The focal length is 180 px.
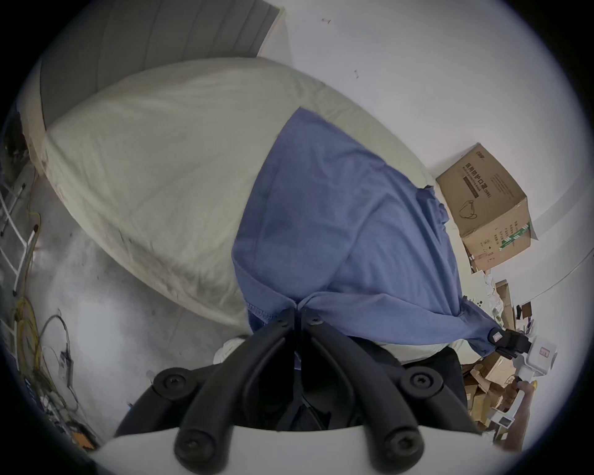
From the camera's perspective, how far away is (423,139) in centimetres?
85.6

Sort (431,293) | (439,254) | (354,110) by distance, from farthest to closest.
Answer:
(354,110) → (439,254) → (431,293)

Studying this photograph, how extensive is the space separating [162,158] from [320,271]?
8.31 inches

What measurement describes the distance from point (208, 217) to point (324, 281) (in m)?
0.12

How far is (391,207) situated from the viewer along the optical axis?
11.73 inches

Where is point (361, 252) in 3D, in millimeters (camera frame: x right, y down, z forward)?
(79, 18, 207)

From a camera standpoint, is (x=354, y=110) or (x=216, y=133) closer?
(x=216, y=133)

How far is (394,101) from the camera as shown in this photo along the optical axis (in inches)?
29.20

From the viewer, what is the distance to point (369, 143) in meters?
0.46

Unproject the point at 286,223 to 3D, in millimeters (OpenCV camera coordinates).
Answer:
(-11, -15, 178)

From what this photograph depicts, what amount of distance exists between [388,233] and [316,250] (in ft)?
0.49

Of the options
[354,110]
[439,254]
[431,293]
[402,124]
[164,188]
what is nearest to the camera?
[164,188]

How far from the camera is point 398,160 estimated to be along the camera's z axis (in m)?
0.55

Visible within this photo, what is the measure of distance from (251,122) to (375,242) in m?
0.27

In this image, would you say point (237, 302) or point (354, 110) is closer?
point (237, 302)

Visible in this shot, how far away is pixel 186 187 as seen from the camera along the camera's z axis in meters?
0.14

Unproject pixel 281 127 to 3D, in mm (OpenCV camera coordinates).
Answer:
(-28, -194, 267)

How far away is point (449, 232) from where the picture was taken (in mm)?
546

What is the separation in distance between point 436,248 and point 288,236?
0.36m

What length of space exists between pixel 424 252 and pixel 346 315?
260 millimetres

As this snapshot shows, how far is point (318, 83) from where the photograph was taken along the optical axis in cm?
67.4

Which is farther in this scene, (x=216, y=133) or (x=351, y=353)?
(x=216, y=133)

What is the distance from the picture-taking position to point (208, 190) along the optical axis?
0.15m
